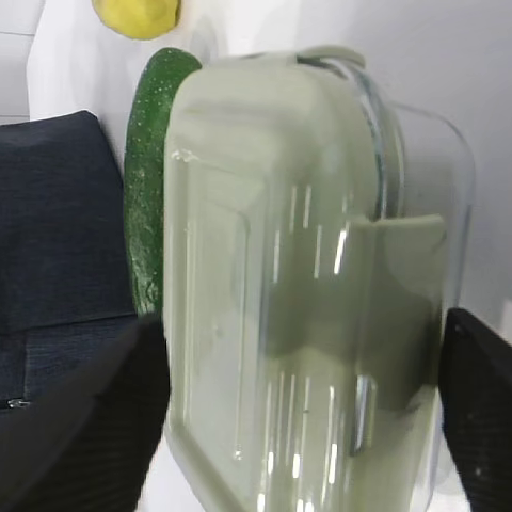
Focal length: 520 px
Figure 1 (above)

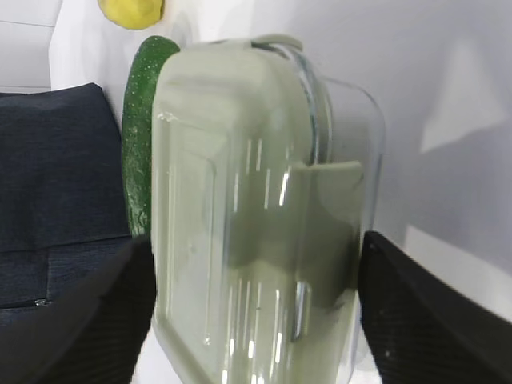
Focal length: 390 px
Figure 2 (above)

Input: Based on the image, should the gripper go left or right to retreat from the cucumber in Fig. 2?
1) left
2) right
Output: 2
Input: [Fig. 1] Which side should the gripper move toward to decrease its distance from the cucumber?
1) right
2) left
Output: 2
